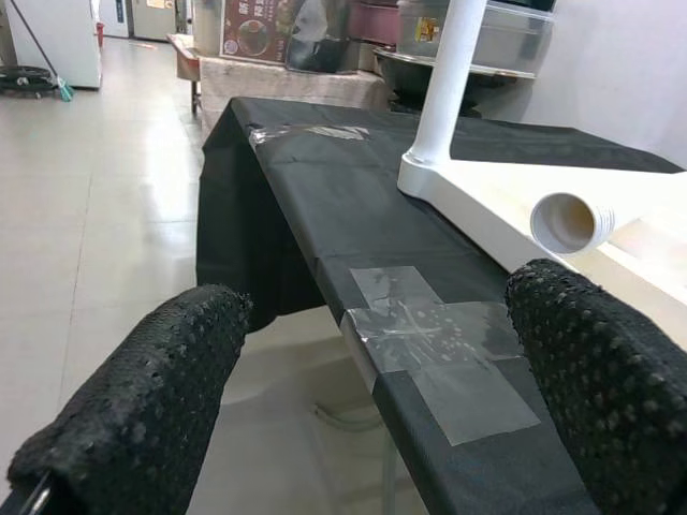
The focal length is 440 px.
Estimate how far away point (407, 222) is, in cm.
40.3
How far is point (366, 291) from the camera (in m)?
0.29
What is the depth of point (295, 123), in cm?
64.2
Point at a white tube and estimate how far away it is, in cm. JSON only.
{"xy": [430, 147], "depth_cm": 45.0}
